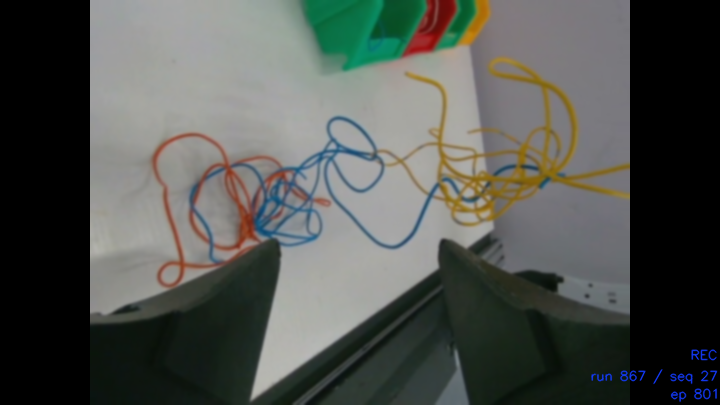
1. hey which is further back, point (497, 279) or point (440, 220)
Point (440, 220)
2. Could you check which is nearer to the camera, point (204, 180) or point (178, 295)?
Point (178, 295)
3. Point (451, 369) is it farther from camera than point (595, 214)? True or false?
False
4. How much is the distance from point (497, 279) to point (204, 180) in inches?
7.6 inches
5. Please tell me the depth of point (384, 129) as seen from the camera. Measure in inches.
16.5 inches
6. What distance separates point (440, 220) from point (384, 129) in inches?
7.8 inches
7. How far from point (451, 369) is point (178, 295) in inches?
20.5 inches
